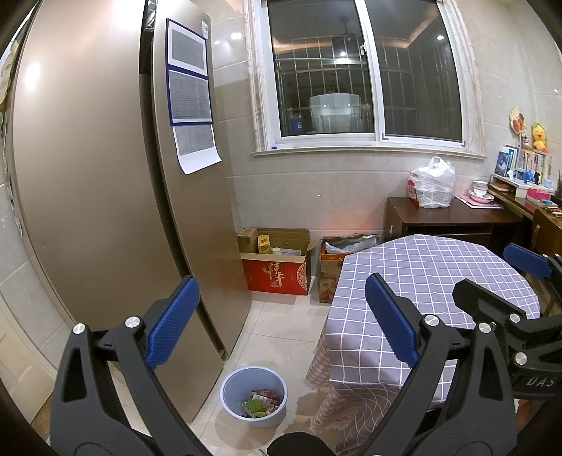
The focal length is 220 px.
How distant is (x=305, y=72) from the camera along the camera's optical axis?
4.033ft

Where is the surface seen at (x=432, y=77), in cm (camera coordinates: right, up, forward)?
(100.4, 93.7, 96.6)

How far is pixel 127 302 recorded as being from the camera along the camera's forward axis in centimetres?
43.5

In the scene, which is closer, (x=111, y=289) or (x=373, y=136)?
(x=111, y=289)

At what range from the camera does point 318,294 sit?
1.405 meters

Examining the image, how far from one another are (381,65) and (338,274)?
1361 mm

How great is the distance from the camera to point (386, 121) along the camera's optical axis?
118.2 centimetres

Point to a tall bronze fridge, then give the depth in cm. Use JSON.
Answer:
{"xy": [105, 175], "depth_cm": 38.4}

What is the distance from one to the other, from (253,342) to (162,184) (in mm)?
956

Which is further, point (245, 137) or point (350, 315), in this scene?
point (245, 137)

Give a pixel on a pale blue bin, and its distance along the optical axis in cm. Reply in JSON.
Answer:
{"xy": [254, 395], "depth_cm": 68.1}

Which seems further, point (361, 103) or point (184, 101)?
point (361, 103)

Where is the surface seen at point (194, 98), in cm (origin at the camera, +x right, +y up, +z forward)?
(-35.2, 46.9, 71.5)

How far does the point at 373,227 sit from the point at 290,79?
1152 mm

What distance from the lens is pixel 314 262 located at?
154.6 cm

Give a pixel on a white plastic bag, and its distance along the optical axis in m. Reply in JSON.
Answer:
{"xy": [432, 183], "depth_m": 0.957}

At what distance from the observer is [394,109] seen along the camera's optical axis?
113.7 centimetres

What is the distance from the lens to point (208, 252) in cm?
86.6

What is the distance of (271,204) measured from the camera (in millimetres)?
1458

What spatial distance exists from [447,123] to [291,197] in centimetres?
123.3

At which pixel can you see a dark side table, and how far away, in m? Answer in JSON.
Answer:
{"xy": [453, 218], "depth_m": 0.854}
